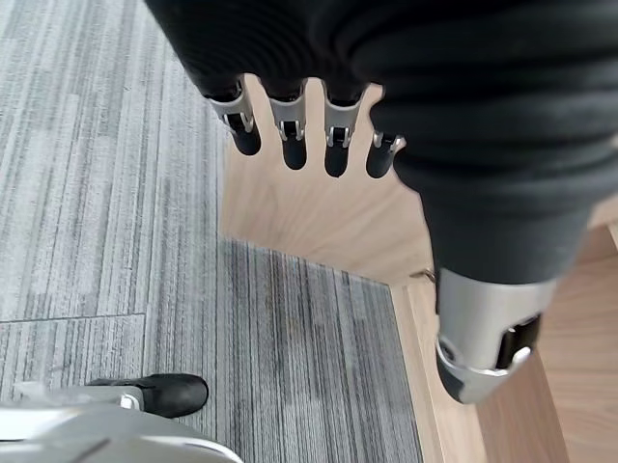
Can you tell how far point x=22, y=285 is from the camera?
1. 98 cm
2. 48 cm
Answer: 2.
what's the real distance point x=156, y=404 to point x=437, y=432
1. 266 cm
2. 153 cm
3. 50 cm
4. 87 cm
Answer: 3.
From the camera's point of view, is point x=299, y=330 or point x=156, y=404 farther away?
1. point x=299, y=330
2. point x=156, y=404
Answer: 1.
